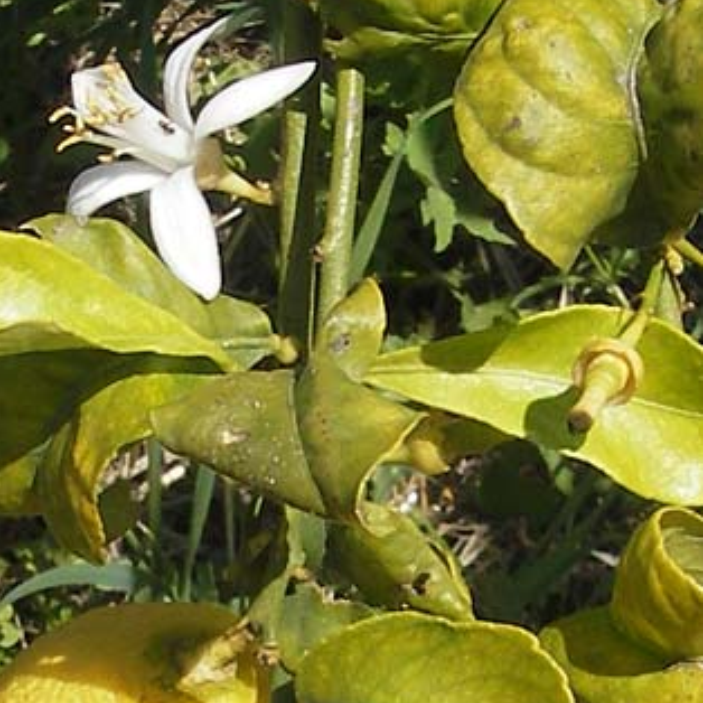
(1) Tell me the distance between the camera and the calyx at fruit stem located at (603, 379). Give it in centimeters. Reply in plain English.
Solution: The calyx at fruit stem located at (603, 379) has a depth from the camera of 49.1 centimetres.
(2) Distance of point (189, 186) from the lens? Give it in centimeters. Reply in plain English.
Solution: Relative to the camera, point (189, 186) sits at a depth of 54.6 centimetres.
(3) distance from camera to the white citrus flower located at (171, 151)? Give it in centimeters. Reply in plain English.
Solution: The distance from the camera to the white citrus flower located at (171, 151) is 55.6 centimetres.
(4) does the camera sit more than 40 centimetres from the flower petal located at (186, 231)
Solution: Yes.
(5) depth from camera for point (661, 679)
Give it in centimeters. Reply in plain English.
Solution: Point (661, 679) lies at roughly 51.1 centimetres from the camera.
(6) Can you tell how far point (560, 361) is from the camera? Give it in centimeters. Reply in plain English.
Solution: In this image, the depth of point (560, 361) is roughly 52.2 centimetres.
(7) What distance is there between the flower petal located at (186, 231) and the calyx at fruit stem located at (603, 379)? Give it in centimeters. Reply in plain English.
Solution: distance from the flower petal located at (186, 231) to the calyx at fruit stem located at (603, 379) is roughly 7.8 centimetres
